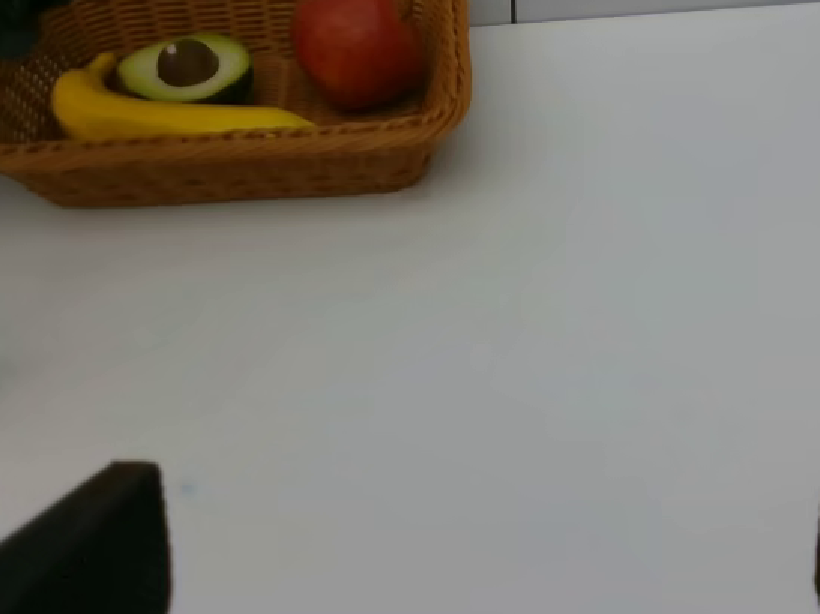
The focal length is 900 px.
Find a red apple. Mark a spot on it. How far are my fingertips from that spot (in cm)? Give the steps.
Where the fingertips would meet: pixel (503, 506), depth: about 12.0 cm
Red apple: pixel (361, 51), depth: about 53.4 cm
Forward = object depth - fingertip depth = 53.4 - 12.0 = 41.4 cm
Right of the fingertips: about -6.7 cm
Down from the fingertips: about -16.2 cm
Distance = sqrt(forward^2 + right^2 + down^2) = sqrt(41.4^2 + (-6.7)^2 + (-16.2)^2) = 45.0 cm
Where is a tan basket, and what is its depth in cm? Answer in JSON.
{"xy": [368, 152], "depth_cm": 48.6}
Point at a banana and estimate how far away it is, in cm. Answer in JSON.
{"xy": [90, 111], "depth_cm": 53.9}
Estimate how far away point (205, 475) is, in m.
0.42
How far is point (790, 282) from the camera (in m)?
0.48
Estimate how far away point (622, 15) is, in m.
0.67
